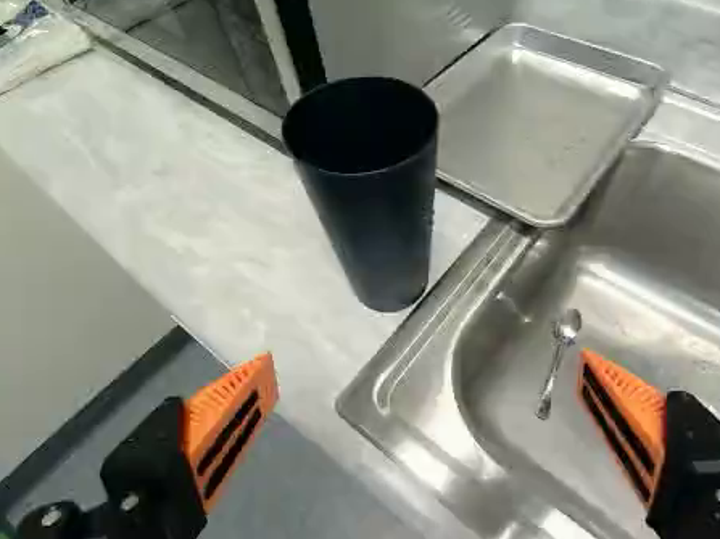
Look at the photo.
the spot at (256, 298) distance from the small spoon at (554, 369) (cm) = 38.2
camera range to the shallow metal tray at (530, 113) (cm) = 45.6
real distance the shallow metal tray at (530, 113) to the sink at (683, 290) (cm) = 32.3
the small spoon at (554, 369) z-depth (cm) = 47.6
